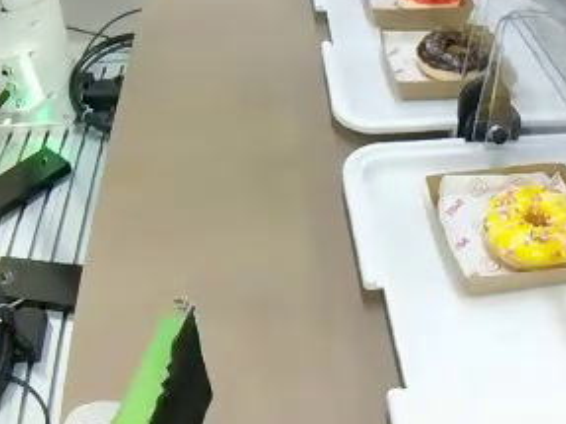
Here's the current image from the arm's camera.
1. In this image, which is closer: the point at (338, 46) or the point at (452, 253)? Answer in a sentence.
Comparing how far the point at (338, 46) and the point at (452, 253) are from the camera, the nearer is the point at (452, 253).
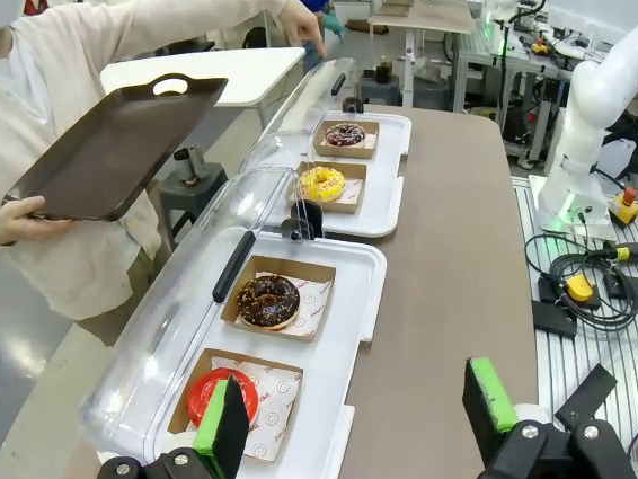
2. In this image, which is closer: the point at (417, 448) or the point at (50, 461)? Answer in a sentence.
Comparing how far the point at (417, 448) and the point at (50, 461) are from the camera, the nearer is the point at (417, 448).
